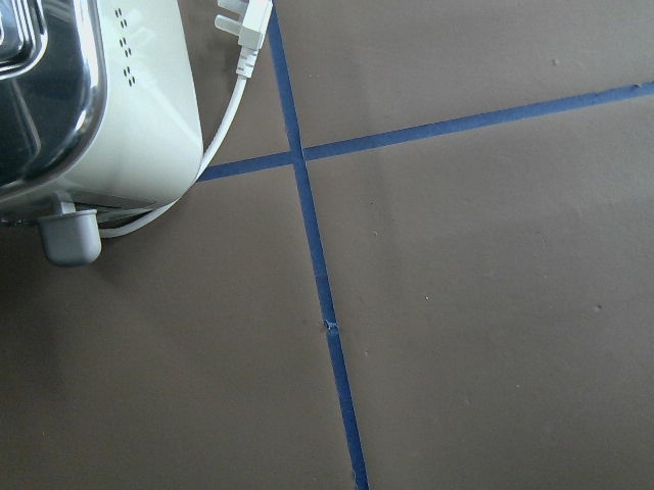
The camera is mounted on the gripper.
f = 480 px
> Pixel x=174, y=461 — depth in millimeters? Tell me briefly.
Around 372 millimeters.
> How far is pixel x=492, y=144 from where the picture was taken in millimeters? Tell me briefly.
Approximately 367 millimeters.
> What's the distance to pixel x=383, y=155 from the camera position in millimeters? Tell me briefly.
It's roughly 368 millimeters from the lens.
